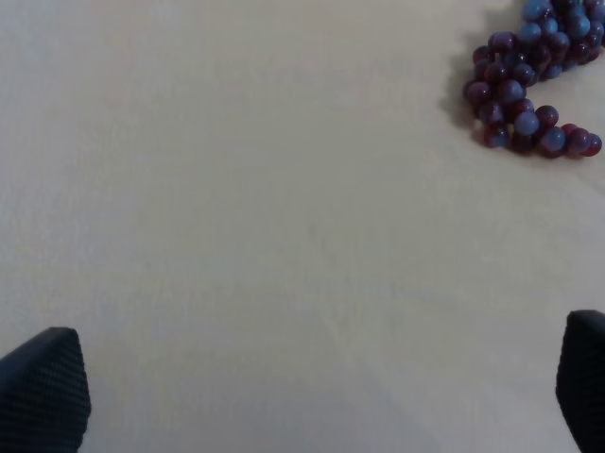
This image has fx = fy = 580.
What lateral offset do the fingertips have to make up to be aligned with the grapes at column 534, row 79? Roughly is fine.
Looks like 0.19 m to the right.
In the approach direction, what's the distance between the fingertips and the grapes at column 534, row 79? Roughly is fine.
Around 0.39 m forward.
